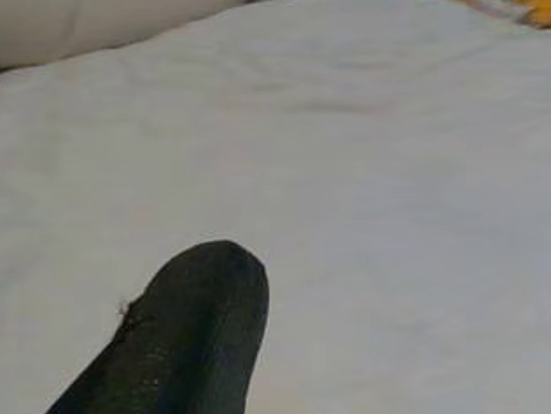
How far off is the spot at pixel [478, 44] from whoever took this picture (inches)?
about 30.4 inches

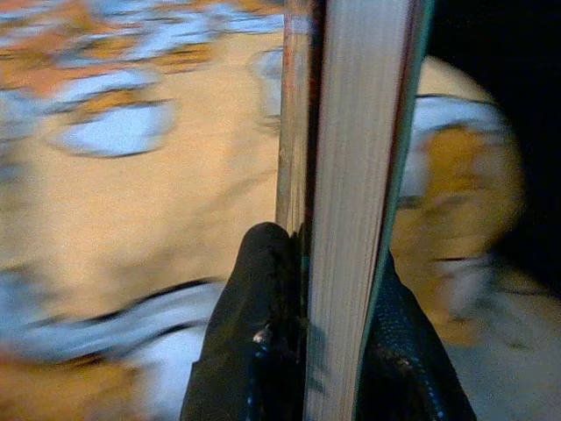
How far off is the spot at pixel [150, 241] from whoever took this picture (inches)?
about 12.5 inches

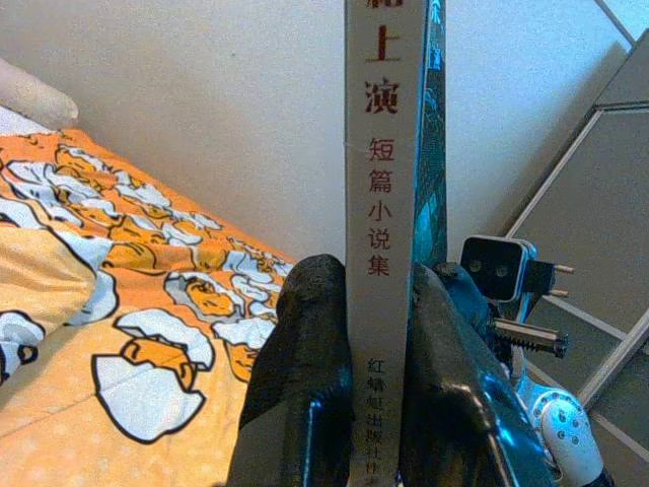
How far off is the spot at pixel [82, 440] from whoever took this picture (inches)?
about 14.4 inches

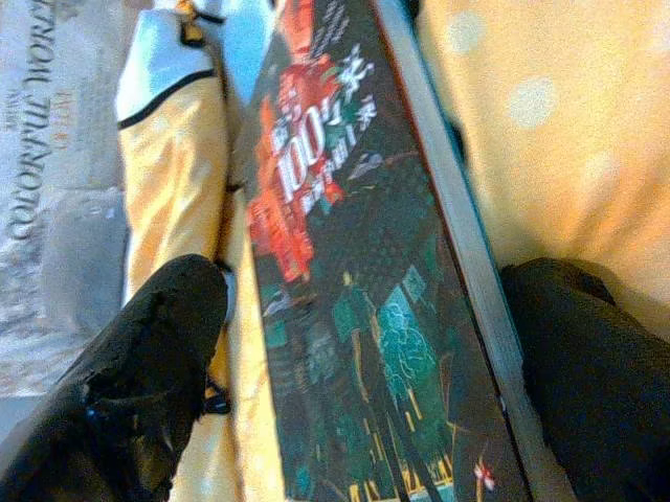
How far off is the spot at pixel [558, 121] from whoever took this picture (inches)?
about 3.5 inches

